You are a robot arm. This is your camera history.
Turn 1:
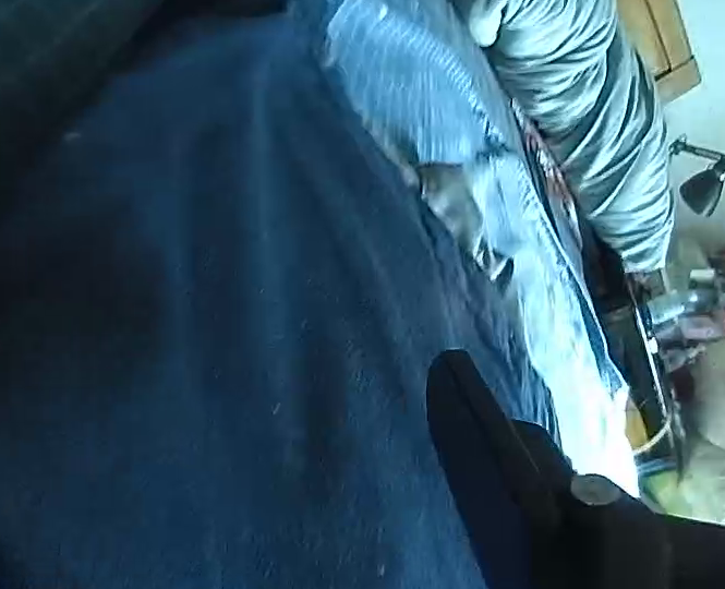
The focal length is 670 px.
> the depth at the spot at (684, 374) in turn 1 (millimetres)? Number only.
2008
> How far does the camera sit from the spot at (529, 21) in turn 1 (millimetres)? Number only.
1149
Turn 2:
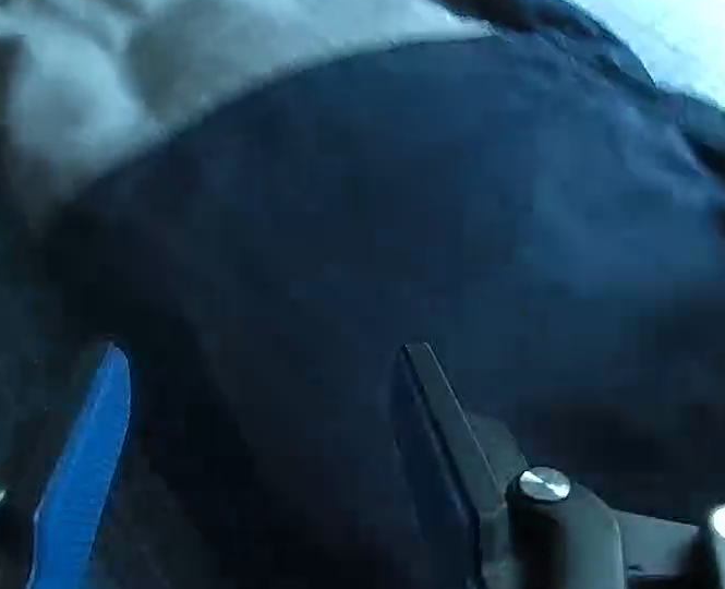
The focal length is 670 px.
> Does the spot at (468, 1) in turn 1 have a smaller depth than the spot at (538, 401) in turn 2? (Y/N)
N
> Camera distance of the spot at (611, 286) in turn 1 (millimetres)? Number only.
1560
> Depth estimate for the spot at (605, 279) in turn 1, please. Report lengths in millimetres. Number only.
1578
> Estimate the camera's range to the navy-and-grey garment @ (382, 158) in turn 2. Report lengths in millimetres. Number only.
186
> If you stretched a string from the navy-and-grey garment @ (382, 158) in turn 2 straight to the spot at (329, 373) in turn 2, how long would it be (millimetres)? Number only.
68
